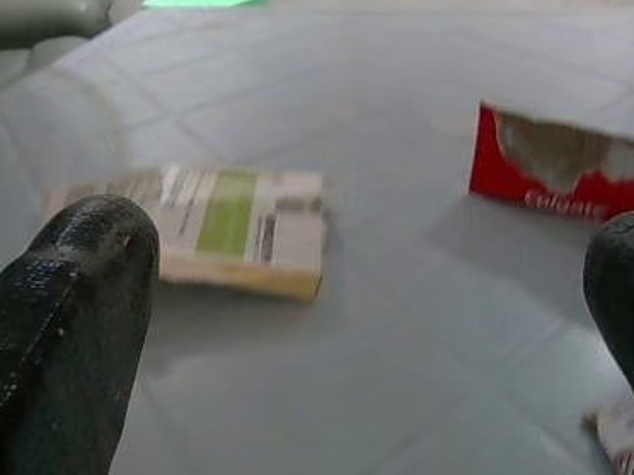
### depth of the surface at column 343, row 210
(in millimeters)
Around 388 mm

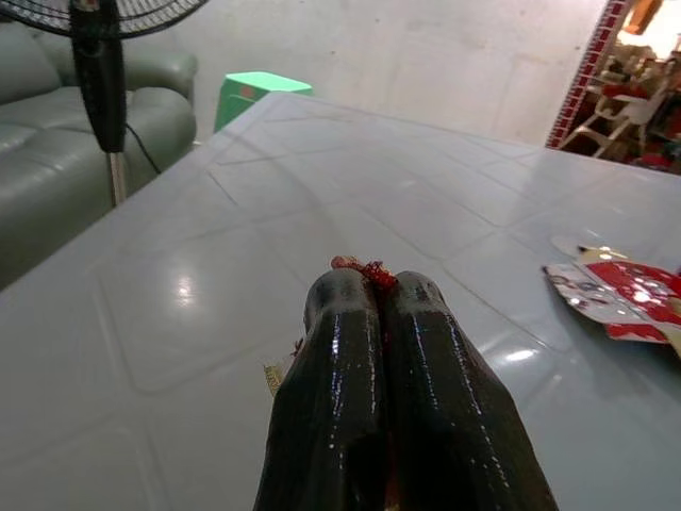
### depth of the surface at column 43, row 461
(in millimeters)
Around 159 mm

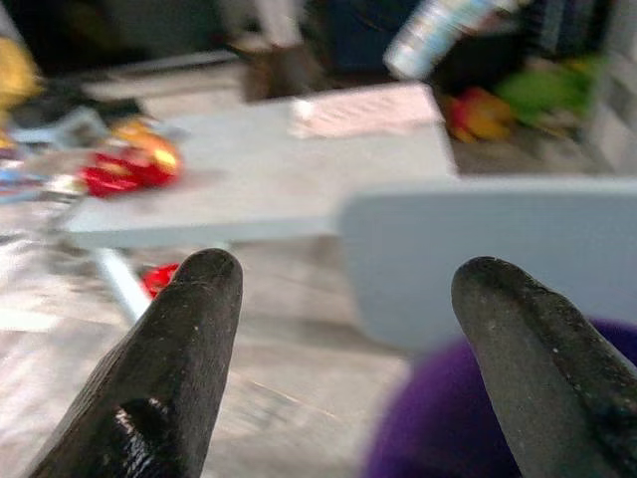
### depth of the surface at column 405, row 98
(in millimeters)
Around 935 mm

